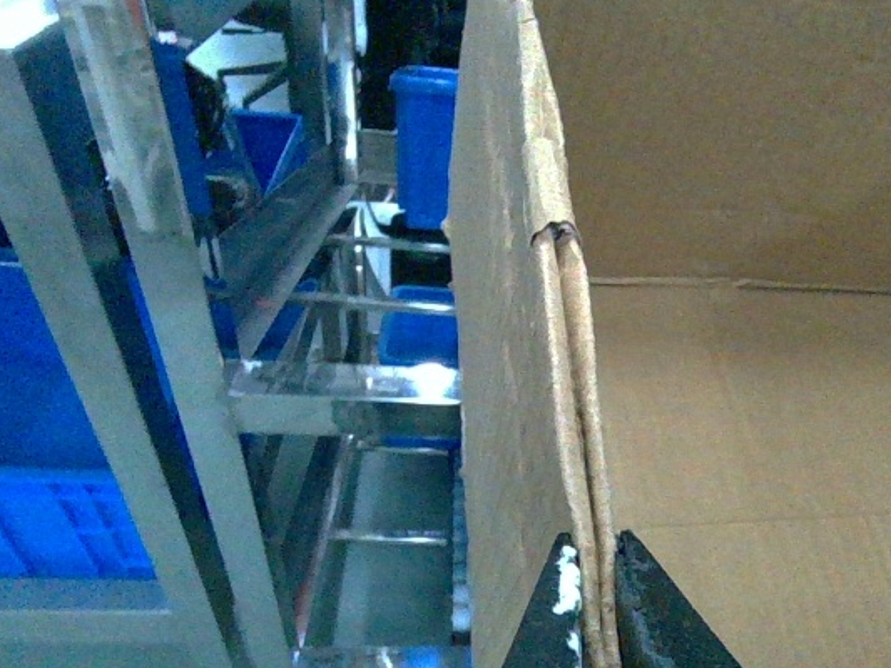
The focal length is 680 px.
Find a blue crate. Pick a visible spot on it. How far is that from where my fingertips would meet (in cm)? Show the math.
Where the fingertips would meet: at (596, 555), depth ~ 10.0 cm
Blue crate: at (425, 89), depth ~ 77.2 cm
Ahead = object depth - fingertip depth = 77.2 - 10.0 = 67.2 cm
Right of the fingertips ~ -13.6 cm
Down from the fingertips ~ -38.1 cm
Distance = sqrt(ahead**2 + right**2 + down**2) = sqrt(67.2**2 + (-13.6)**2 + (-38.1)**2) = 78.4 cm
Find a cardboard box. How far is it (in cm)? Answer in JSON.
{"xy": [793, 159], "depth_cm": 31.6}
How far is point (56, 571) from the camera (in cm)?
66.1
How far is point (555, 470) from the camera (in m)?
0.096
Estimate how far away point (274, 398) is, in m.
0.485
